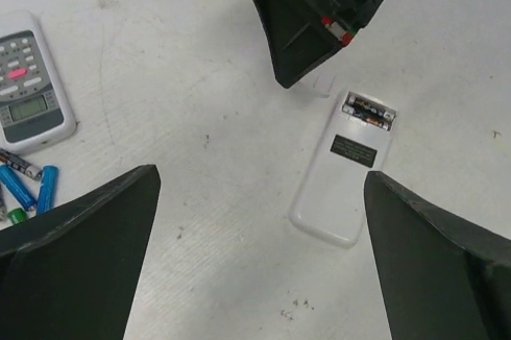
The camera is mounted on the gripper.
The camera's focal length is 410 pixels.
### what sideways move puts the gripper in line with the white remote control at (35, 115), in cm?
Left 18.8 cm

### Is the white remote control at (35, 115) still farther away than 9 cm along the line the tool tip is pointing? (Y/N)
Y

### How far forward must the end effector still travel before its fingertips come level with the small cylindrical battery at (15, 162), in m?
0.098 m

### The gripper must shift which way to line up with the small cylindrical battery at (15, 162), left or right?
Left

